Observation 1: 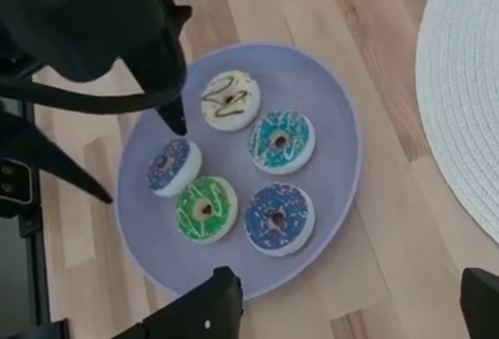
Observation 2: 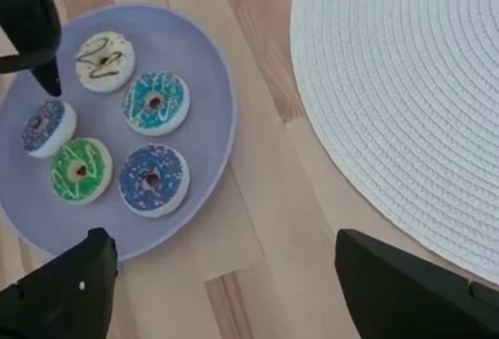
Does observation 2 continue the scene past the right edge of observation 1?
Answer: yes
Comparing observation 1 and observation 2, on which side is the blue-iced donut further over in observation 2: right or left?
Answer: left
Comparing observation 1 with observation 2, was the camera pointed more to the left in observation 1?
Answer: yes
